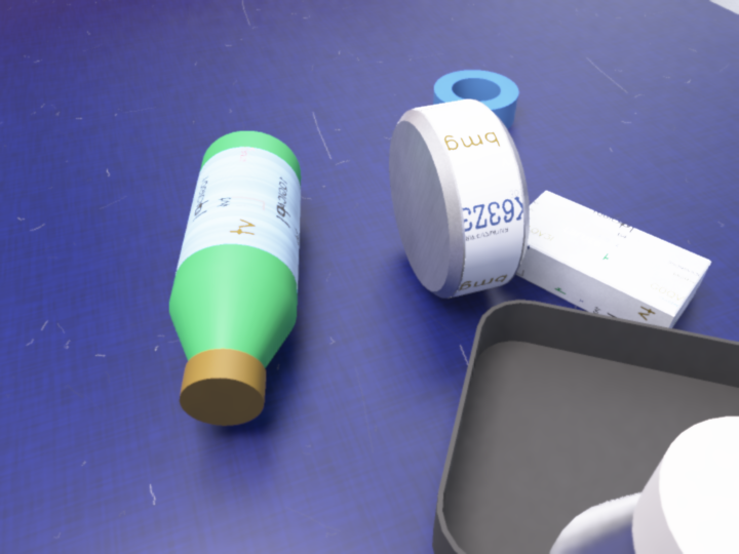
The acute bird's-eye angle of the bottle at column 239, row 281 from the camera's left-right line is 87 deg.
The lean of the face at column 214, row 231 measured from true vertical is 76 deg.
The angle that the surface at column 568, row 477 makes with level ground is 0 deg.
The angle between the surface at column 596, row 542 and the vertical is 20 deg.
